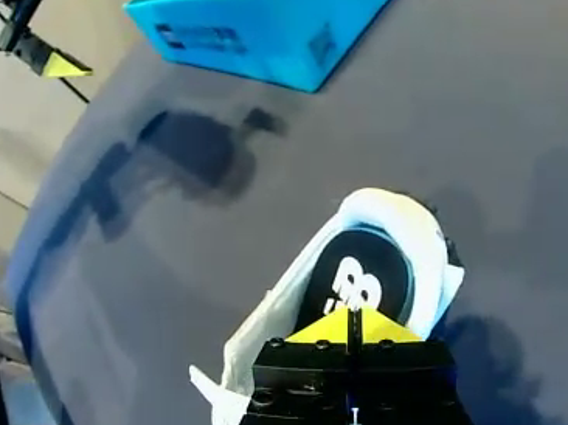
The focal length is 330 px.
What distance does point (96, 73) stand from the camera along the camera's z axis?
1241mm

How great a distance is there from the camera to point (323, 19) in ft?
0.975

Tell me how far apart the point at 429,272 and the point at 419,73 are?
0.811 ft

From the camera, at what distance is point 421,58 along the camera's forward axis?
0.308 metres

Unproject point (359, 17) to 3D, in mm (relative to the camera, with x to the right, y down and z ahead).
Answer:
(82, -237, 340)

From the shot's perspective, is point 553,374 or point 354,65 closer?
point 553,374

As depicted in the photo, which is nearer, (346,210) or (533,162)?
(346,210)

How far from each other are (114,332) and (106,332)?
19mm

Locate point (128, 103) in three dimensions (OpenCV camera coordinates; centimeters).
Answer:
(-30.5, -19.4, 54.6)

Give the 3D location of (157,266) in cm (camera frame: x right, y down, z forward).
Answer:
(-14.8, 6.2, 35.6)

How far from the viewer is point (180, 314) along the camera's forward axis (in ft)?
1.047

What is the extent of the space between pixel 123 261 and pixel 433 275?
14.75 inches

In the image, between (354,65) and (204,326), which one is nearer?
(204,326)

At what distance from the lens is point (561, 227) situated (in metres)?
0.191

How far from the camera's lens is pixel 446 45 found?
30.1cm

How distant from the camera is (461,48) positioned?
0.290 metres

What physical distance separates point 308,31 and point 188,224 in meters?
0.239

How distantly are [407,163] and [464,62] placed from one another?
0.142 meters

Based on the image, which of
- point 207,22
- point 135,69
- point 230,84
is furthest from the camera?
point 135,69

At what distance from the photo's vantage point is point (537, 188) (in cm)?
21.1

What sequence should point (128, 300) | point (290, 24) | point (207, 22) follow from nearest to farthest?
point (290, 24) < point (207, 22) < point (128, 300)

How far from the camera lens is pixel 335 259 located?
18.4 centimetres

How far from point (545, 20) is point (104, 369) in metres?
0.715
